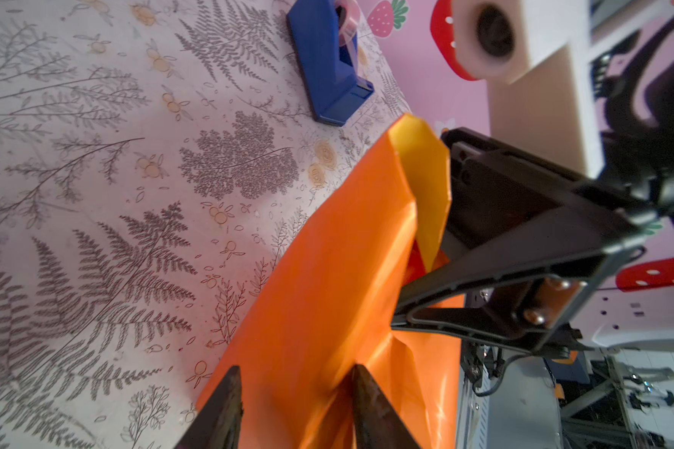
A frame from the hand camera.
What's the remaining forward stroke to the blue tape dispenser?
31.7 centimetres

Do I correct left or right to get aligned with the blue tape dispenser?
right

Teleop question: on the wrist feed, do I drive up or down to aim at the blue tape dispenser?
up

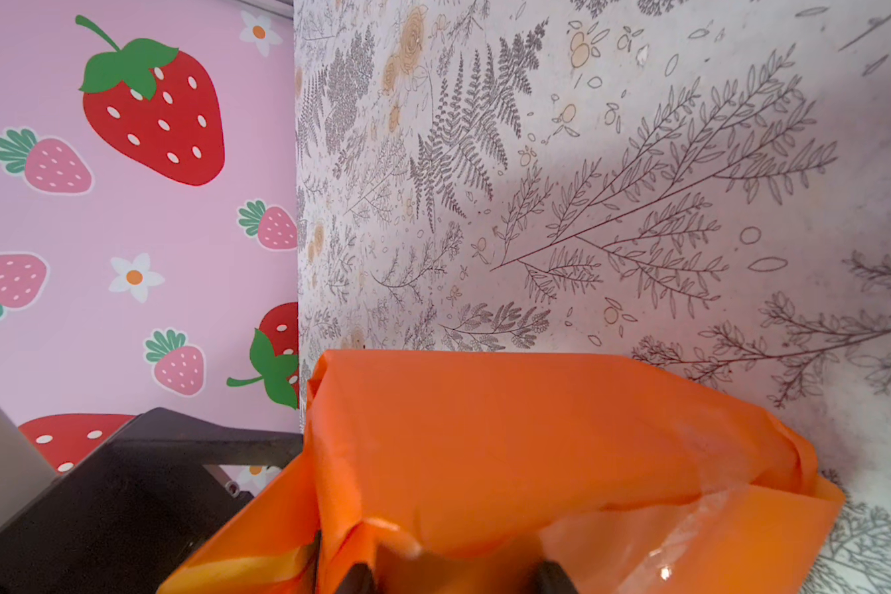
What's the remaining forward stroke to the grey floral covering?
10.3 centimetres

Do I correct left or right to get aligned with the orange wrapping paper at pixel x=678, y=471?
right

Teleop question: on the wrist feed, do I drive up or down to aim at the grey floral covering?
up

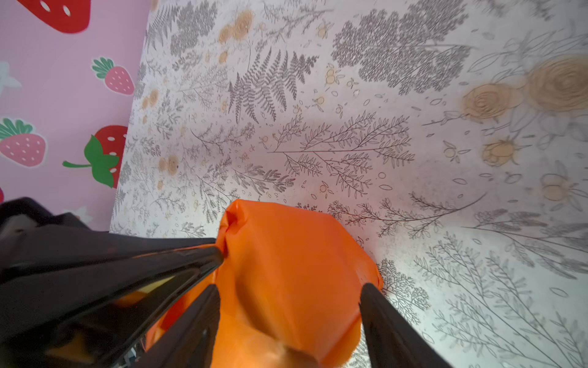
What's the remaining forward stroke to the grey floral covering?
14.1 centimetres

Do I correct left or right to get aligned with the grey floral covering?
right

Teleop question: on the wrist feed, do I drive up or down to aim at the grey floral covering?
up

